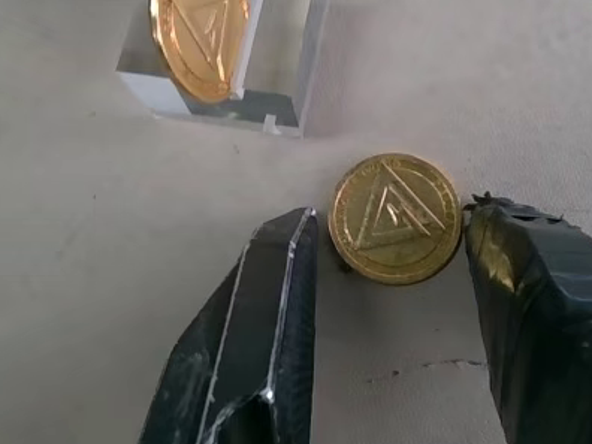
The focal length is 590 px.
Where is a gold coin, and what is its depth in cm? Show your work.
Pixel: (395, 220)
Edges: (329, 219), (461, 219)
Span in pixels = 461 − 329 = 132 px
Physical span ≈ 2.2 cm
Depth = focal length × physical span ÷ span in pixels = 590 × 2.2 ÷ 132 = 9.8 cm
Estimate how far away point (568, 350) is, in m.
0.06
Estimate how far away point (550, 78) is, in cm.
11.0
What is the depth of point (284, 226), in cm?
8.7
